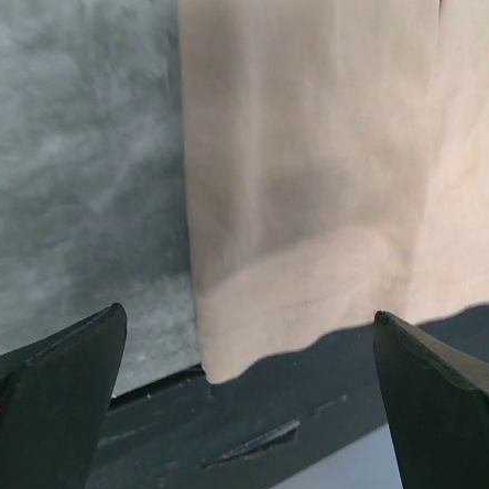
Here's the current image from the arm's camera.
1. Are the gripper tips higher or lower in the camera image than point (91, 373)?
In the camera image, the gripper tips appear higher than point (91, 373).
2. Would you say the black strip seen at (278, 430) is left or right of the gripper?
My answer: right.
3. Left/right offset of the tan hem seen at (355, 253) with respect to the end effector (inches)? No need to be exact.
Close to 2 in to the right.
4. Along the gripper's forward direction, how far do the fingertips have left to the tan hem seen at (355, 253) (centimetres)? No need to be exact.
That'd be 7 cm.
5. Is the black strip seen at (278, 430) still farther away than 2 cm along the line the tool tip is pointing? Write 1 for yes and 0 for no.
0
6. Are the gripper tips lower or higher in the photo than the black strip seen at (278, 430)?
In the photo, the gripper tips appear higher than the black strip seen at (278, 430).
